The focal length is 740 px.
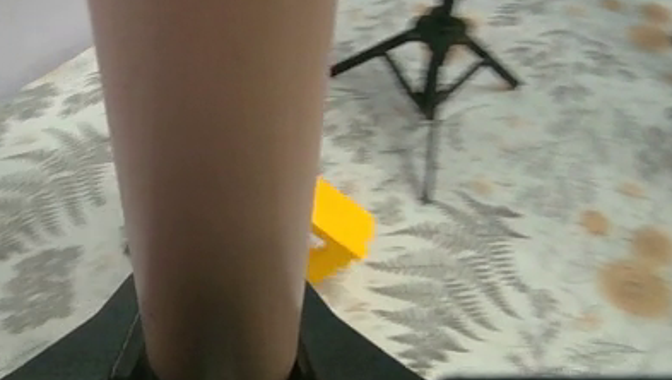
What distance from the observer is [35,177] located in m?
0.537

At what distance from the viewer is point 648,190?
570mm

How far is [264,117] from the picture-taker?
2.60 inches

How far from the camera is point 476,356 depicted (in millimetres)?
468

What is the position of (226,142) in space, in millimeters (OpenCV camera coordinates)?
(-10, -4, 66)

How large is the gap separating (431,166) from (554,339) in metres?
0.148

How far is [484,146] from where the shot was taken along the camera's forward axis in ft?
1.935

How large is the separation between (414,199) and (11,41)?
35.0 centimetres

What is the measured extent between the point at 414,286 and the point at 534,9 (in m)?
0.342

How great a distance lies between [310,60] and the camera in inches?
2.60

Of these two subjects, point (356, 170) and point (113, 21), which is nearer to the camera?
point (113, 21)

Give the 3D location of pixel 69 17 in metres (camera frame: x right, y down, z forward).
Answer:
(-0.234, -0.150, 0.613)

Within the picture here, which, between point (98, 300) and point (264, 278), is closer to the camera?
point (264, 278)

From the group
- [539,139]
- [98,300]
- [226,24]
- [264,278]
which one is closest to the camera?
[226,24]

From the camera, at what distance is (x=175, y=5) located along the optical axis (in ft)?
0.187

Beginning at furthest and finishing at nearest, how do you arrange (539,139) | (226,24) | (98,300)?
(539,139) → (98,300) → (226,24)

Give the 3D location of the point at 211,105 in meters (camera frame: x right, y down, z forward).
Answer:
(-0.011, -0.007, 0.063)

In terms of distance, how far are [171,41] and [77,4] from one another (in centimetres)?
61.2

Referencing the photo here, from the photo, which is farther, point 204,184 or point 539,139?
point 539,139

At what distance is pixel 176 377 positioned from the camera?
3.54 inches

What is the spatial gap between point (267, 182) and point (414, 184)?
490mm

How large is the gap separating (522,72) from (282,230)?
0.604 meters

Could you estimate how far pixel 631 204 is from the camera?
0.561 metres
